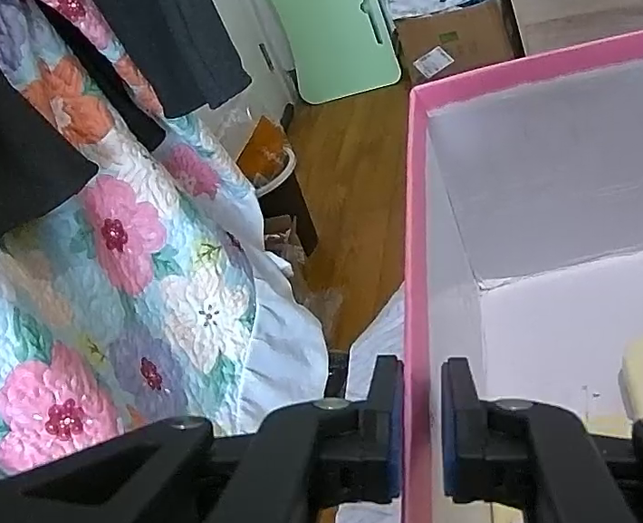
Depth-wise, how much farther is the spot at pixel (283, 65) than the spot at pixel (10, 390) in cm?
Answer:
181.3 cm.
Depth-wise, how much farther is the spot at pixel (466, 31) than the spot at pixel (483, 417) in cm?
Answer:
189.6 cm.
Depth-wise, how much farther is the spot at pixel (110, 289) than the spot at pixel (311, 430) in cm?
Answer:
80.4 cm.
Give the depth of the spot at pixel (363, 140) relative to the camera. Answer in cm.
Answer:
210.6 cm.
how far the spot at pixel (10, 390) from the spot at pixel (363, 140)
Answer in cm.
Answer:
162.3 cm.
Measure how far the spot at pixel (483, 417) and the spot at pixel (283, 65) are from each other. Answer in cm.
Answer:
246.6 cm.
